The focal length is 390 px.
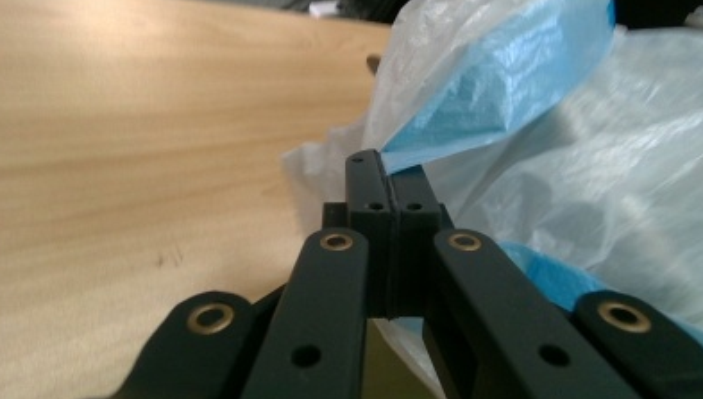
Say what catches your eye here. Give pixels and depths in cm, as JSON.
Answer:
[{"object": "blue hem", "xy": [478, 95], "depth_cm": 13.2}]

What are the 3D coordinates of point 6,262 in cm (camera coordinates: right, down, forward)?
(-16.5, 3.0, 18.7)

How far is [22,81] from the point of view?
23.6 cm

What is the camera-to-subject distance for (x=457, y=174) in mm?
153

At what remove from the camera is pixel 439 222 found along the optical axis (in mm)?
89

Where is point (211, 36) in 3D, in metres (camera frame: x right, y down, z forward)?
(-0.124, -0.145, 0.344)

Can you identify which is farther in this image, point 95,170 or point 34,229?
point 95,170

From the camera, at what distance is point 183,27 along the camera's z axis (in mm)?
331

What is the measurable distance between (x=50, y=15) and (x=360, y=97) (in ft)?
0.859

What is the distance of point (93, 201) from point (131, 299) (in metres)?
0.062

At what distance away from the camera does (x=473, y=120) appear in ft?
0.440

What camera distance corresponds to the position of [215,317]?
2.51 inches

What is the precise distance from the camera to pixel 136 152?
0.250 metres

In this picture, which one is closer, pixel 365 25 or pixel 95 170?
pixel 95 170

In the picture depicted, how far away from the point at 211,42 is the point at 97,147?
151 mm

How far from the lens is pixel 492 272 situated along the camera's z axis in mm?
69

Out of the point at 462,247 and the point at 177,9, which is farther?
the point at 177,9

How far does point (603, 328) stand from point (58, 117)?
28.9 centimetres
